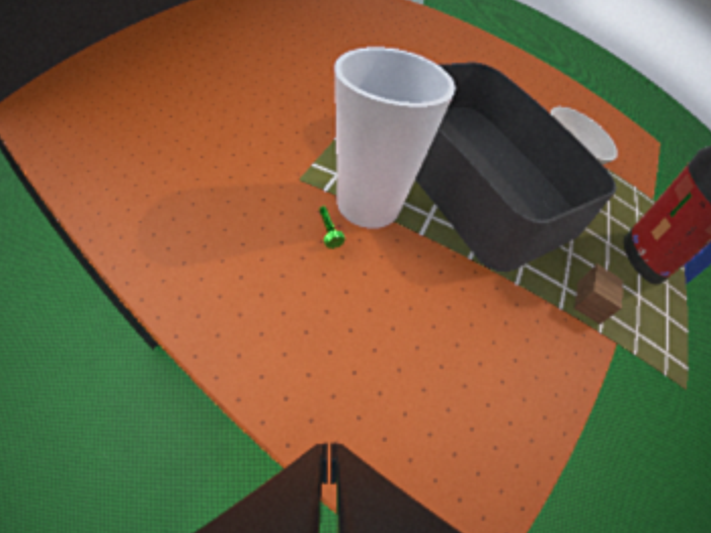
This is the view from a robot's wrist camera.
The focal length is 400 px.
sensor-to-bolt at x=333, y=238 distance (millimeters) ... 261
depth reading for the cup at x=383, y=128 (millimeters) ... 202
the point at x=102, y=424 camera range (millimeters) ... 910
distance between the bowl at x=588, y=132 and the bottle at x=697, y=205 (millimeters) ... 193
